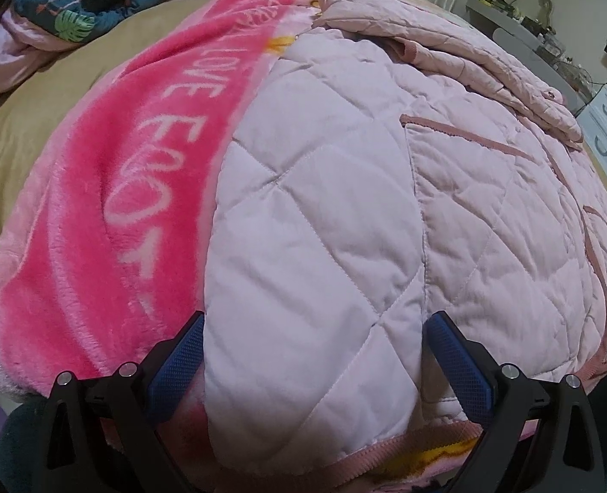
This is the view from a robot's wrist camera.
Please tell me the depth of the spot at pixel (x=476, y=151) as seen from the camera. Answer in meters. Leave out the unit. 0.132
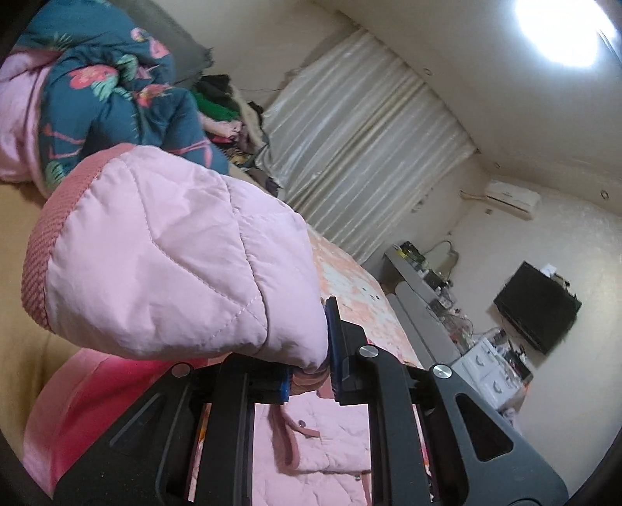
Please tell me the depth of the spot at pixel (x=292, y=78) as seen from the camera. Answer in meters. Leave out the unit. 2.247
